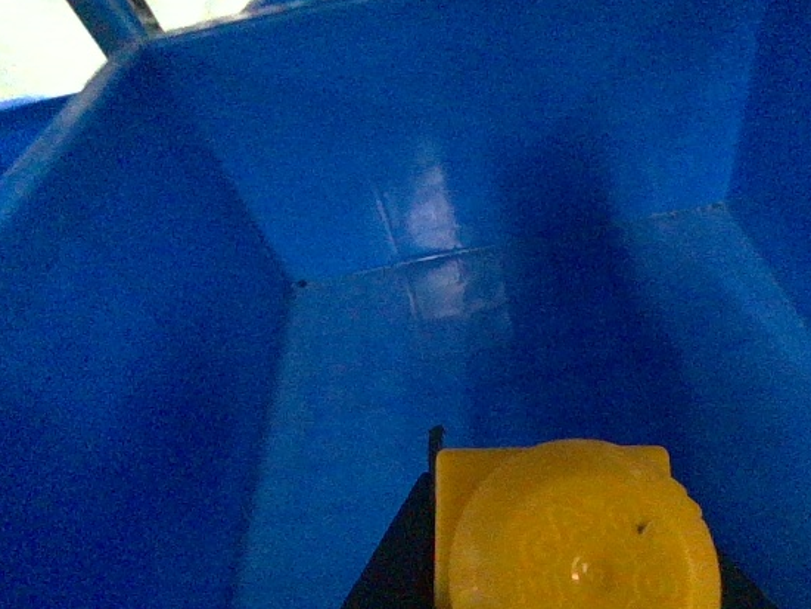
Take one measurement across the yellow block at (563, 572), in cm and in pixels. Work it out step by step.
Physical size ≈ 3.2 cm
Edges: (436, 573), (719, 571)
Apparent size = √((719 - 436)² + (573 - 571)²) = 283 px
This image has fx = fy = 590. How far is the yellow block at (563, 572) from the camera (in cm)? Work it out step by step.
Depth = focal length · physical size / apparent size = 590 · 3.2 / 283 = 6.7 cm
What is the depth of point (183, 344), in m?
0.292
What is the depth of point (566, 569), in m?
0.063
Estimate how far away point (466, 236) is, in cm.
40.8
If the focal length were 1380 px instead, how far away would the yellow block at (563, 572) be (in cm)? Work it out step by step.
Depth = focal length · physical size / apparent size = 1380 · 3.2 / 283 = 15.6 cm
